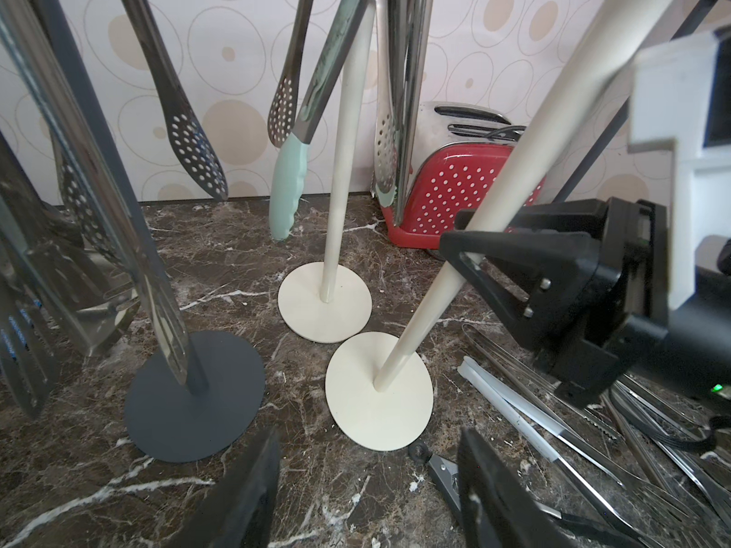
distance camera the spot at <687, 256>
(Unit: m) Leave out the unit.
0.117

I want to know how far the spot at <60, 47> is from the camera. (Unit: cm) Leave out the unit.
12.4

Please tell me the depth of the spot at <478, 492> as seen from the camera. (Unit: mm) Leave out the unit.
74

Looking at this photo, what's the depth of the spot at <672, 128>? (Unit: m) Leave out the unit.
0.103

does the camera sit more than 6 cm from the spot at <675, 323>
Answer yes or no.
yes

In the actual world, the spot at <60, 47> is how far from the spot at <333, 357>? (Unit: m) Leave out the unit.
0.342

